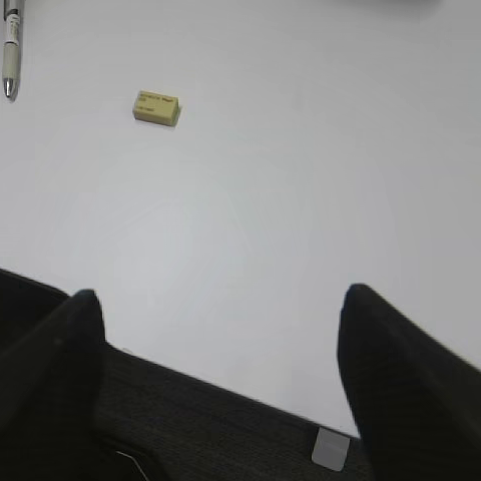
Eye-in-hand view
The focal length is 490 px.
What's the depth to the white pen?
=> approximately 40.5cm
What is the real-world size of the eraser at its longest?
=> approximately 3.4cm
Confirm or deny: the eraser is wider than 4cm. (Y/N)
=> N
